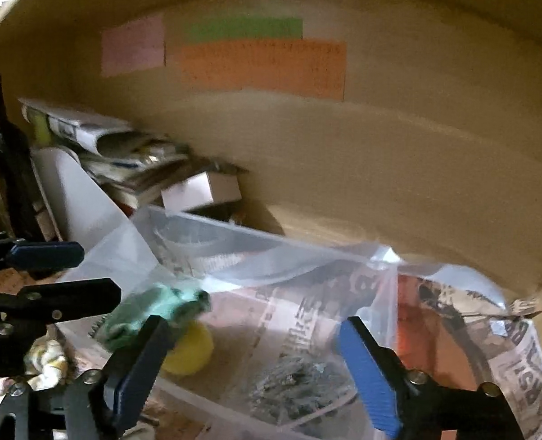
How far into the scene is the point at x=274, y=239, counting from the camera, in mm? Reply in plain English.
Estimated at 242 mm.
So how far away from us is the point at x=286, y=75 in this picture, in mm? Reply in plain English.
Its depth is about 270 mm.
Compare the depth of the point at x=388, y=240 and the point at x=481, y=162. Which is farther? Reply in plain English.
Probably the point at x=388, y=240.
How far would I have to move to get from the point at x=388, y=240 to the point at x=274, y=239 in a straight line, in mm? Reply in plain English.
~151 mm
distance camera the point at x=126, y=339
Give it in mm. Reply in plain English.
Its depth is about 141 mm.
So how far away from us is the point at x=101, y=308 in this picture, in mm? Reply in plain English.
Looks like 112 mm.
